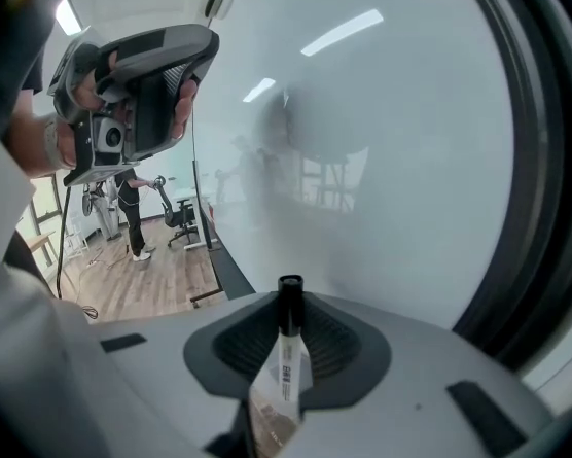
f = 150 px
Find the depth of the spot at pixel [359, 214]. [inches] Its depth is about 4in.
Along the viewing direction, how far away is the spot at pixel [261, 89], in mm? Estimated at 137mm.
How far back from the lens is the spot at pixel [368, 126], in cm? It's 7cm away.
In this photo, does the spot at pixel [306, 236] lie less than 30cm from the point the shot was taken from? Yes
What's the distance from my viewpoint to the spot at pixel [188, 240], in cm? It's 231cm away.
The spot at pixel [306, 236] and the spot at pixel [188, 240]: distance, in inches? About 106in.
